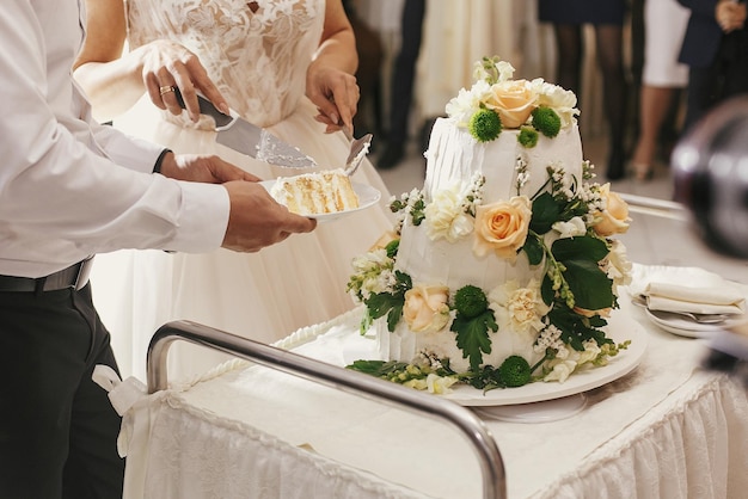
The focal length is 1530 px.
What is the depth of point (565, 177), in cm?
224.4
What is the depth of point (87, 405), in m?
2.52
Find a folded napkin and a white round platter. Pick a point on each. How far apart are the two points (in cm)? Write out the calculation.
Folded napkin: pixel (694, 299), depth: about 253.2 cm
White round platter: pixel (574, 381), depth: about 223.1 cm
Gap across the image: about 26.3 cm
Depth gap = 253.2 - 223.1 = 30.1 cm
Distance = sqrt(gap across the image^2 + depth gap^2) = sqrt(26.3^2 + 30.1^2) = 40.0 cm
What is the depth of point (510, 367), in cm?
222.1
